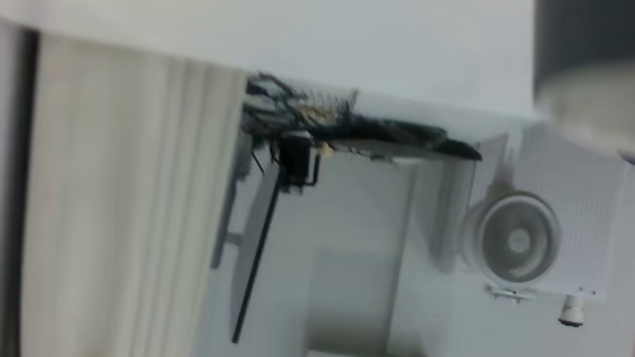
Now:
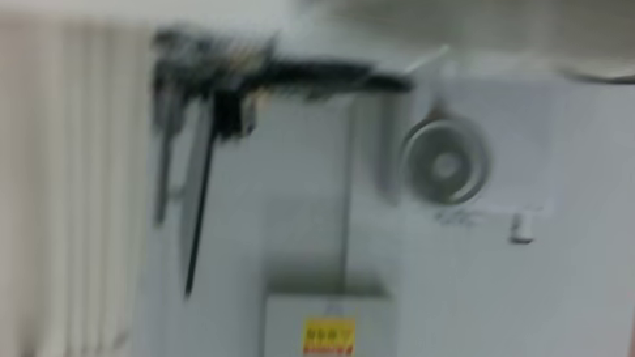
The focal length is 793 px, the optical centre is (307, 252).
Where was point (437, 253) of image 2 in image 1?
[485, 326]
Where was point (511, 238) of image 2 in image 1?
[561, 320]
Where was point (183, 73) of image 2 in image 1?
[255, 124]
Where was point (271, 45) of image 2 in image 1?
[351, 99]
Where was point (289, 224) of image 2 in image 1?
[338, 280]
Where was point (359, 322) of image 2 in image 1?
out of view
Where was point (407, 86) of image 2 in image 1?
[476, 154]
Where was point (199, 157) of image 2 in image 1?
[260, 206]
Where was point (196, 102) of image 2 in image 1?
[263, 152]
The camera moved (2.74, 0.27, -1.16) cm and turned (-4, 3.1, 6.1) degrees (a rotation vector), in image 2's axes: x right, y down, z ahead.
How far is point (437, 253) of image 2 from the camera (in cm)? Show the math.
In image 1: (485, 326)
Lens distortion: small
With the camera's turn undone = (485, 326) rotated by (4, -3.1, -6.1) degrees = (444, 253)
Shift in x = 444 − 437 = 7 px, too small to triangulate
Depth by eye ≈ 363.1 cm
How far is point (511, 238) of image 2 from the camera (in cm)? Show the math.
In image 1: (561, 320)
Lens distortion: small
With the camera's turn undone = (561, 320) rotated by (4, -3.1, -6.1) degrees = (517, 239)
Shift in x = 517 − 511 = 6 px, too small to triangulate
Depth by eye ≈ 360.1 cm
